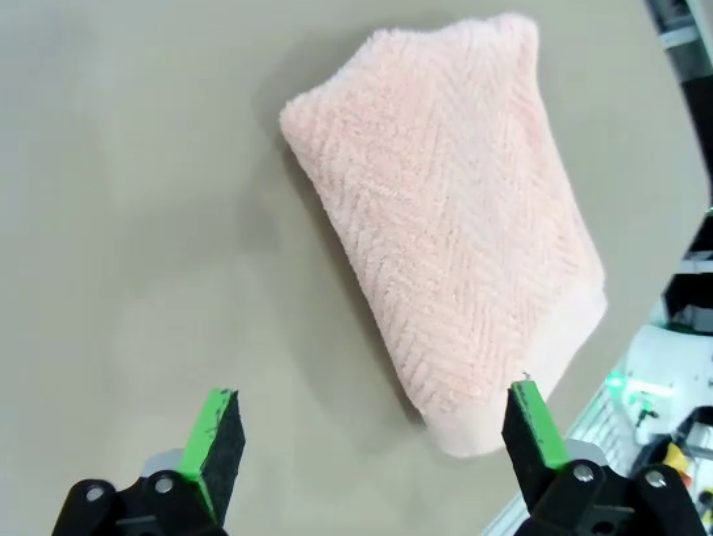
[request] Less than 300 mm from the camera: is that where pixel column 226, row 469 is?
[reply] yes
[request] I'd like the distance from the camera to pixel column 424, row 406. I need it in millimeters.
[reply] 272 mm
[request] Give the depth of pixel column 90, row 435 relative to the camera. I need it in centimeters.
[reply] 21.6 cm
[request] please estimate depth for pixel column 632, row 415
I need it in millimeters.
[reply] 682 mm
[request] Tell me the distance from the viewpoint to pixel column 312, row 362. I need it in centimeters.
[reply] 28.4 cm
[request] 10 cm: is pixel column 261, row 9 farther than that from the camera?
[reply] yes
